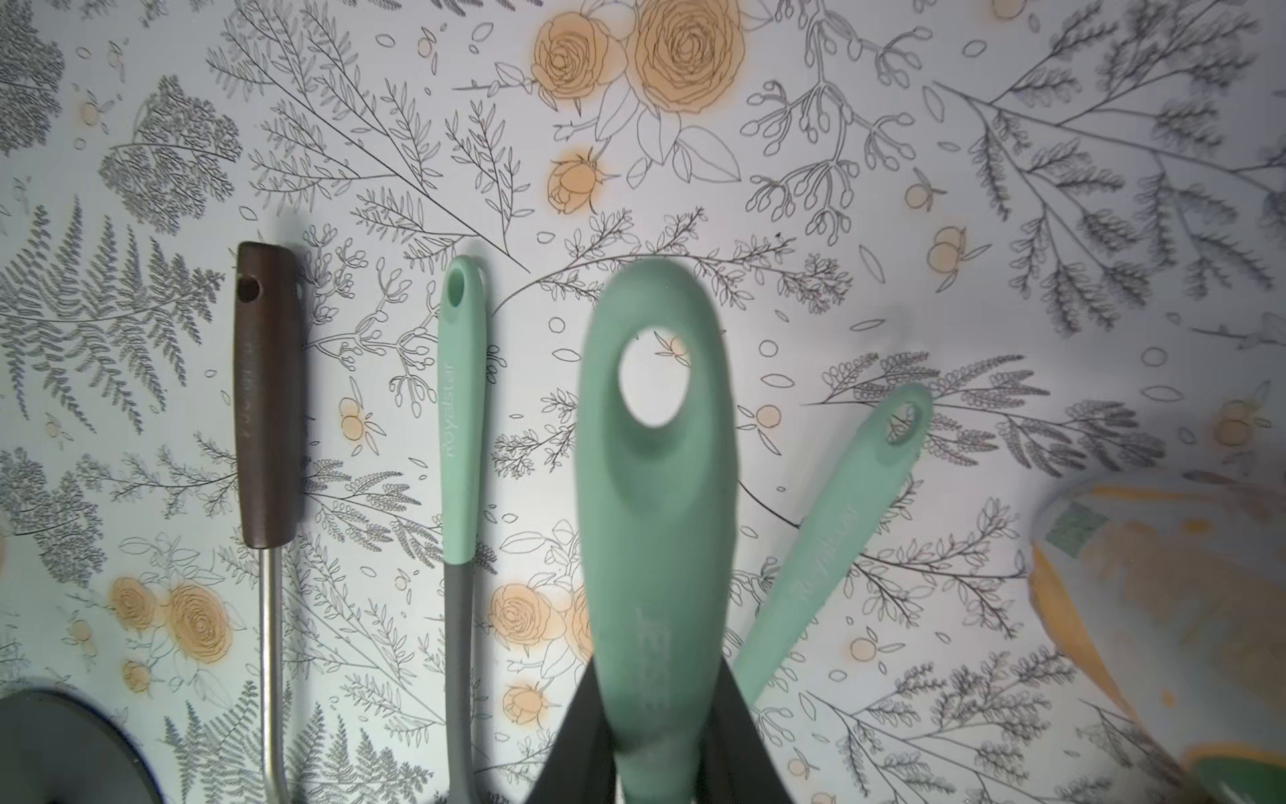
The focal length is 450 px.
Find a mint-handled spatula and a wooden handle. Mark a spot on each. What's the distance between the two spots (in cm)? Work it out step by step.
Mint-handled spatula: at (877, 461), depth ≈ 15.1 cm
Wooden handle: at (270, 325), depth ≈ 17.9 cm
Gap across the image ≈ 23.2 cm
Depth gap = 17.9 - 15.1 = 2.8 cm
Distance = √(gap across the image² + depth gap²) = √(23.2² + 2.8²) = 23.4 cm
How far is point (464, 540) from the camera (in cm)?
18.4
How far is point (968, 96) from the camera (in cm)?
14.0
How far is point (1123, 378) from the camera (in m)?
0.142
